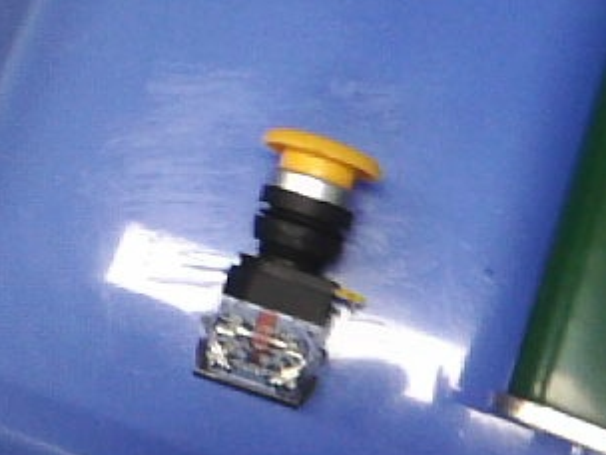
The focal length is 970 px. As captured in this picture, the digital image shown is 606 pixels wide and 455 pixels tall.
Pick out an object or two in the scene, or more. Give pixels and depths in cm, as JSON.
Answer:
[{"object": "button", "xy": [282, 264], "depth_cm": 28.0}, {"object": "blue tray", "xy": [66, 12], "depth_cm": 32.6}]

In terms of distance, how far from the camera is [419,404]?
0.983 ft

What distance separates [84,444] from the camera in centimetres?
30.6

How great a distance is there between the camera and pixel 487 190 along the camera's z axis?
1.010 feet

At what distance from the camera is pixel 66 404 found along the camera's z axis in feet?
1.013

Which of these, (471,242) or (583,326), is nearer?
(583,326)

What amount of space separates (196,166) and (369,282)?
6.7cm

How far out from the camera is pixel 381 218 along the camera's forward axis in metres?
0.310

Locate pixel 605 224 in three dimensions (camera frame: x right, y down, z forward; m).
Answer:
(0.075, -0.001, 0.241)

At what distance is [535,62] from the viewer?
31.2 cm

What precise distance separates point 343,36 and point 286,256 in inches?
3.25

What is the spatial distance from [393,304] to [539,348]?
0.073 meters

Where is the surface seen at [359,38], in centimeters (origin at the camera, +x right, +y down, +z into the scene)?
(1.9, -6.2, 31.9)

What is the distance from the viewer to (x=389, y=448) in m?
0.298

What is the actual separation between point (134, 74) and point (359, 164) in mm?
89

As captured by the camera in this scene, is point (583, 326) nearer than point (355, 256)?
Yes

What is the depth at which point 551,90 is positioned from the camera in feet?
1.018
